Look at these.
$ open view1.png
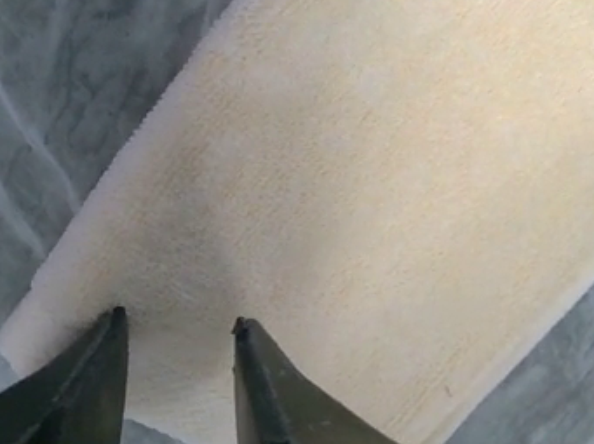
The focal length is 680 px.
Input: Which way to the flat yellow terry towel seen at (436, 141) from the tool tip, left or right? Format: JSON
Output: {"estimate": "right"}
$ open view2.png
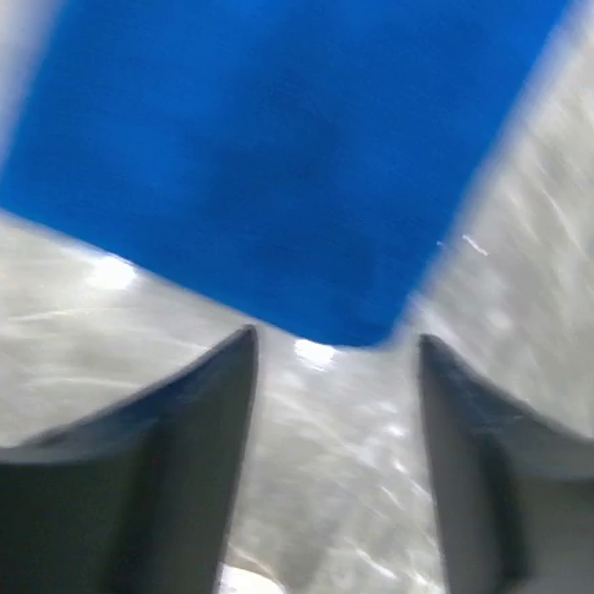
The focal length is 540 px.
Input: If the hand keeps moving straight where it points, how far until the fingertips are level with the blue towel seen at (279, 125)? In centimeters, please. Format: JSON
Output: {"estimate_cm": 7}
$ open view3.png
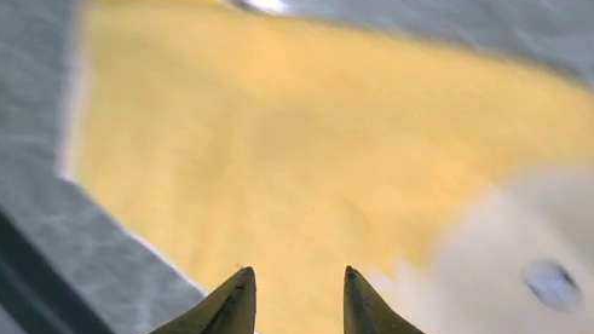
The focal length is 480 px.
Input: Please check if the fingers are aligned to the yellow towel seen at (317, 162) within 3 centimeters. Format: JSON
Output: {"estimate": false}
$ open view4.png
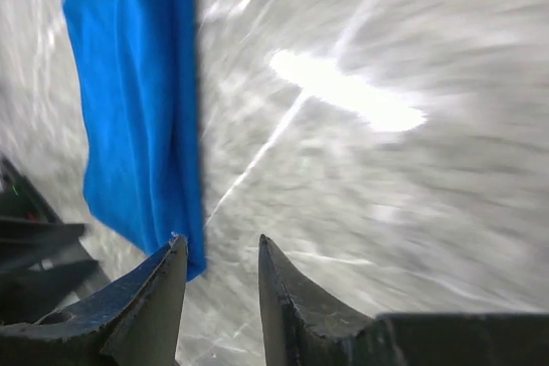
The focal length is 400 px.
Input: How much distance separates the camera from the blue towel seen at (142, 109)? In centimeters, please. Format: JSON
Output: {"estimate_cm": 27}
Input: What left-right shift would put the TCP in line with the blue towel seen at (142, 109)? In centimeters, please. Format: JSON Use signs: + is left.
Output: {"left_cm": 6}
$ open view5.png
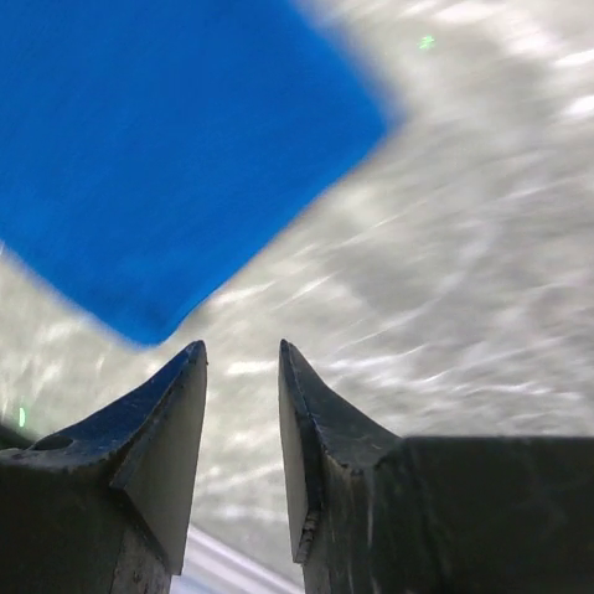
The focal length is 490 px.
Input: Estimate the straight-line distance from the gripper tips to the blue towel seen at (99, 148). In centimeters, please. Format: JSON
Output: {"estimate_cm": 10}
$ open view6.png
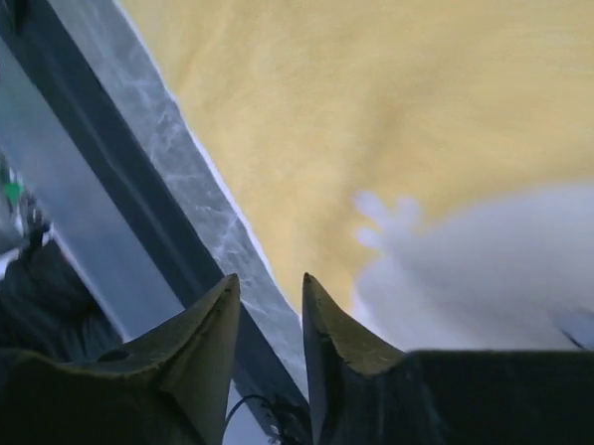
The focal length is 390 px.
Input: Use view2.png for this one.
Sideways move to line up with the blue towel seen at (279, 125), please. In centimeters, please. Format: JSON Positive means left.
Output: {"left_cm": 2}
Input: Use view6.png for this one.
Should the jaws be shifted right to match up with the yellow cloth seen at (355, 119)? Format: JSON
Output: {"estimate": true}
